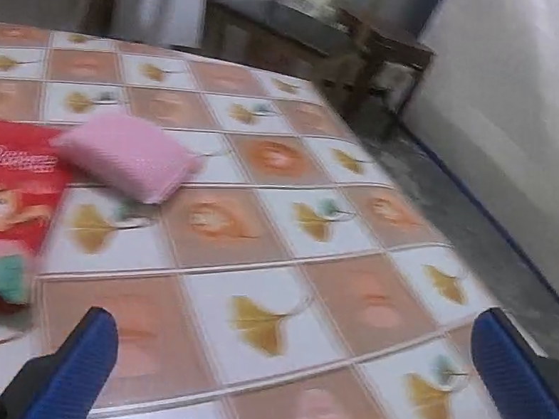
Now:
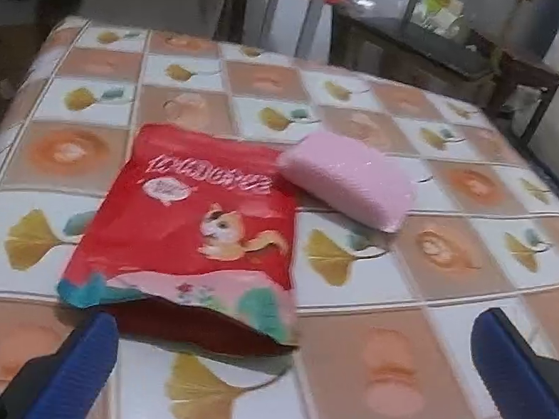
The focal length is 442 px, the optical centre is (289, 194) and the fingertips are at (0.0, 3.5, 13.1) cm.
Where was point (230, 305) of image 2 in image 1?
out of view
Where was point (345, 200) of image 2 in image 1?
[114, 175]
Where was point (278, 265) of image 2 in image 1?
[36, 235]
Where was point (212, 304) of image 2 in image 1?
out of view
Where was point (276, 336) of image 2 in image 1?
[11, 296]
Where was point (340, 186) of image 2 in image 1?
[110, 162]
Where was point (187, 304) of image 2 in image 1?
out of view
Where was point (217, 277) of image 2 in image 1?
out of view
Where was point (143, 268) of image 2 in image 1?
out of view
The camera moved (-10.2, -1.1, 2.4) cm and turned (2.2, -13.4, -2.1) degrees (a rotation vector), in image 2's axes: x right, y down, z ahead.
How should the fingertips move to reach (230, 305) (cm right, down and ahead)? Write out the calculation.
Same point in image 1: out of view, so can't triangulate
Estimated depth ≈ 22.2 cm
Right of the camera = (x − centre x) × depth / focal length = (230 − 289) × 22.2 / 442 = -3.0 cm
Down from the camera = (y − centre y) × depth / focal length = (305 − 194) × 22.2 / 442 = 5.6 cm
Offset = (right, down, depth) − fingertips = (-3.0, 5.6, 22.2) − (0.0, 3.5, 13.1) = (-3.0, 2.1, 9.1) cm
Between the fingers? no
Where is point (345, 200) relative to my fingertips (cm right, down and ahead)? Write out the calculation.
Same point in image 1: (114, 175)
Lens distortion: too large to triangulate
Estimated depth ≈ 33.0 cm
Right of the camera = (x − centre x) × depth / focal length = (345 − 289) × 33.0 / 442 = 4.2 cm
Down from the camera = (y − centre y) × depth / focal length = (200 − 194) × 33.0 / 442 = 0.4 cm
Offset = (right, down, depth) − fingertips = (4.2, 0.4, 33.0) − (0.0, 3.5, 13.1) = (4.2, -3.1, 19.9) cm
Between the fingers? no
